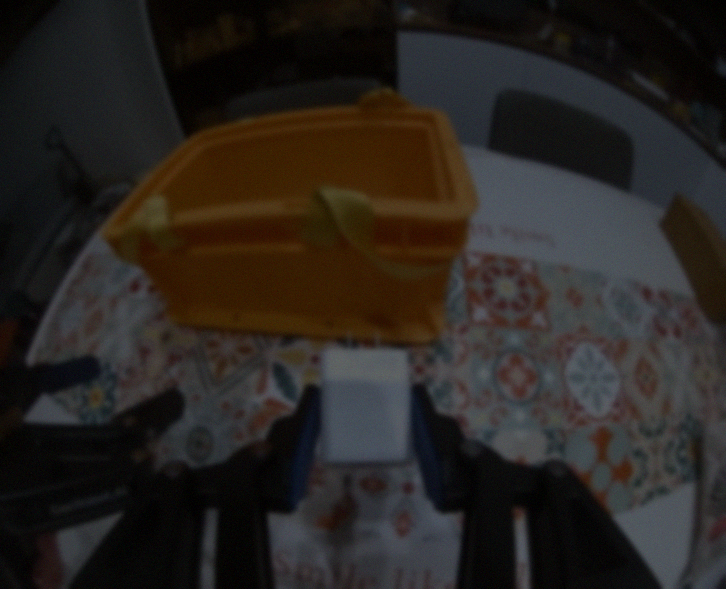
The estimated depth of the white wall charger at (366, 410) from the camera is ten centimetres.
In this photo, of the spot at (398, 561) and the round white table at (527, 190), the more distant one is the round white table at (527, 190).
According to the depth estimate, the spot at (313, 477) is nineteen centimetres from the camera.
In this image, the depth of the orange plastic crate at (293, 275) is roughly twenty-one centimetres.
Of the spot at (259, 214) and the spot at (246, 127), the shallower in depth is the spot at (259, 214).
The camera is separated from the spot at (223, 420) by twenty-two centimetres.
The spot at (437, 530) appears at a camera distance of sixteen centimetres.
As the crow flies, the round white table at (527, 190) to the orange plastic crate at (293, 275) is forty-one centimetres.
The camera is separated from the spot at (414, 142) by twenty-seven centimetres.
